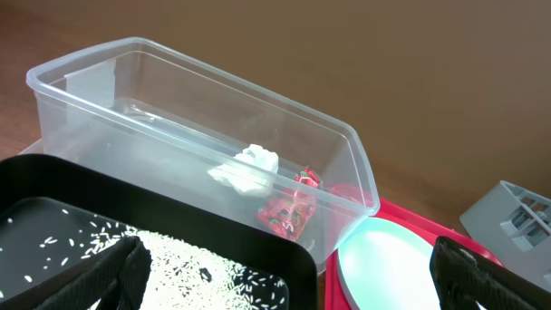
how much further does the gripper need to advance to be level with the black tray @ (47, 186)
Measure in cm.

Approx. 14.2 cm

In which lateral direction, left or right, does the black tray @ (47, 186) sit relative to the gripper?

Left

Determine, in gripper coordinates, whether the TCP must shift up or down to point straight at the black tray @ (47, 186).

Down

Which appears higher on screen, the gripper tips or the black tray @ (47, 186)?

The black tray @ (47, 186)

